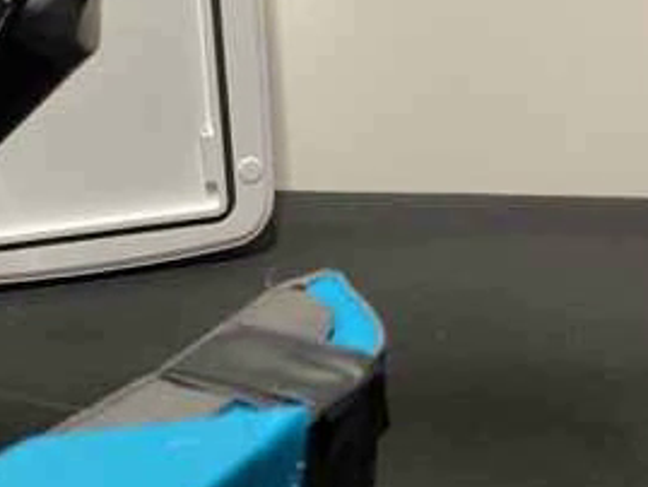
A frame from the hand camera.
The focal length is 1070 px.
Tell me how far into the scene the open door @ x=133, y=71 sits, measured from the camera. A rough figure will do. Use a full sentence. The camera is separated from the open door @ x=133, y=71 by 26 inches.
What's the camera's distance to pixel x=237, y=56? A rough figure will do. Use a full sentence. From the lens, pixel x=237, y=56 is about 27 inches away.
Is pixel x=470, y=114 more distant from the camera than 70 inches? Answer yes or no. no
